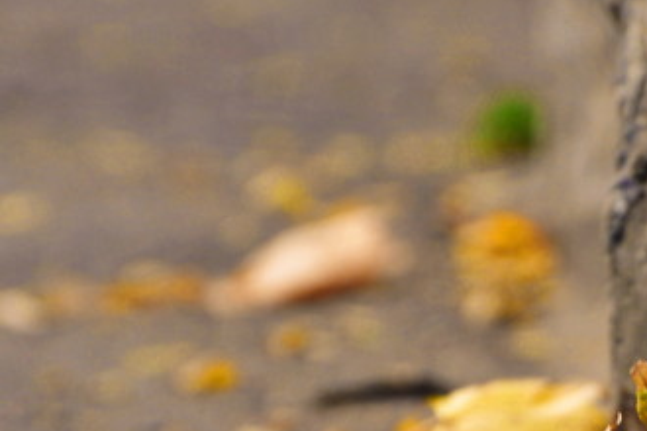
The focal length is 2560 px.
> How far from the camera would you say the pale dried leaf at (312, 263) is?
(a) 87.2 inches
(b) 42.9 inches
b
